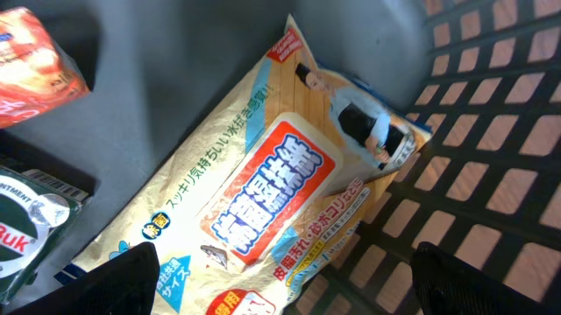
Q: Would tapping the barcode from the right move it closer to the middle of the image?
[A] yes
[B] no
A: B
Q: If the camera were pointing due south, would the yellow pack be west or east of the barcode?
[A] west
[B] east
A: A
